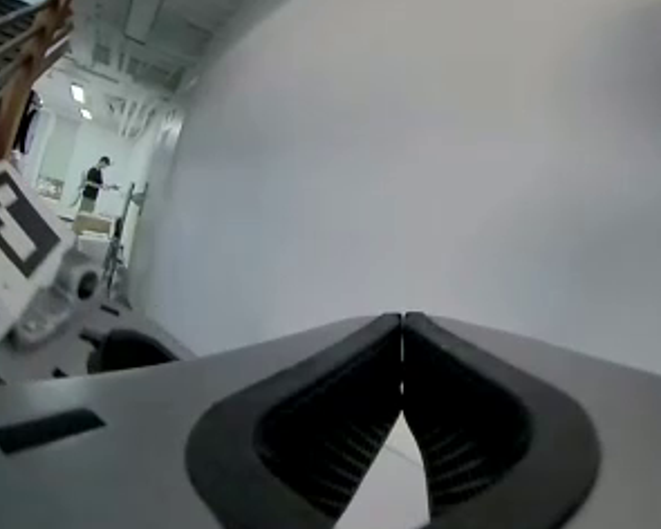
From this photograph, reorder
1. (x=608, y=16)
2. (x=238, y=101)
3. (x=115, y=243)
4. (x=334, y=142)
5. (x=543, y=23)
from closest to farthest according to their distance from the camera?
(x=608, y=16) < (x=543, y=23) < (x=334, y=142) < (x=238, y=101) < (x=115, y=243)

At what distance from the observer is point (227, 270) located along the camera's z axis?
49.08 inches

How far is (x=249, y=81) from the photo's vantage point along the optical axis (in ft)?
4.529

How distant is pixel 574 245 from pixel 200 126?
2124mm

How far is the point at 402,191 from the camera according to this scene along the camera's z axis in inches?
23.13

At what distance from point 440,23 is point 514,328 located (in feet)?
1.851

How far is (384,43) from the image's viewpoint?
653 mm

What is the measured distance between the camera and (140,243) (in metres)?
3.088

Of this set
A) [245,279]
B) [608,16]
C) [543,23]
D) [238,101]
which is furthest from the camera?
[238,101]

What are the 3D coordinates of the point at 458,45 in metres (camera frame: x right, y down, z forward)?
(0.220, -0.382, 0.487)

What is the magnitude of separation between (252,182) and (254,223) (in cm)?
16.0

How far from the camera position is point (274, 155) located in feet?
3.409

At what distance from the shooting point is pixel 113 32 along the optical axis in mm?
2710

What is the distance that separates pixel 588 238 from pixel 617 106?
0.172 metres

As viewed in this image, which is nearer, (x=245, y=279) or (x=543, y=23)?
(x=543, y=23)

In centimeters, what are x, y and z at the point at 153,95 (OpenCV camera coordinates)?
(-224.2, -188.1, 368.5)

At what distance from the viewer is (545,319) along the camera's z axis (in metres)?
0.379

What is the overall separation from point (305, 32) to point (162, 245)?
5.773 ft

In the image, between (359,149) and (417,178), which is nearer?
(417,178)

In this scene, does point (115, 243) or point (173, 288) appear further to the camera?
point (115, 243)

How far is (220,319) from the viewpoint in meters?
1.246

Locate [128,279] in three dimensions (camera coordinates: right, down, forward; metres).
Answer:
(-2.042, 0.233, 3.444)

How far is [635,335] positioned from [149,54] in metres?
4.052
